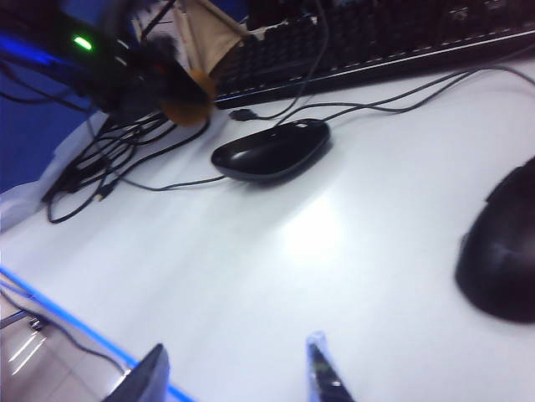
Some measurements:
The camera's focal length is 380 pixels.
How far are the tips of the gripper jaws from the mouse near 268,154? [cm] No need to be exact. Digits only.
Answer:
24
